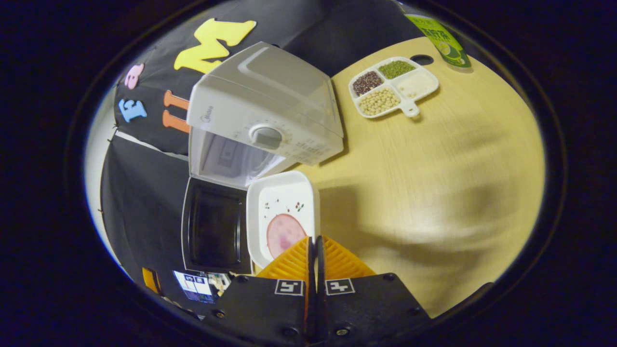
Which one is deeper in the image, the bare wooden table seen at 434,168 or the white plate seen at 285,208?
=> the white plate
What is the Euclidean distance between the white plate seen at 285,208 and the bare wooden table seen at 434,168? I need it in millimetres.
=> approx. 208 mm
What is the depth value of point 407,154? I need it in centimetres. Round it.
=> approx. 18 cm
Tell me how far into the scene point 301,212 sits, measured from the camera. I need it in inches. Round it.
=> approx. 7 in
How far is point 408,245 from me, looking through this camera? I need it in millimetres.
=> approx. 142 mm
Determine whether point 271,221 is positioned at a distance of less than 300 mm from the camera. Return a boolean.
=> true
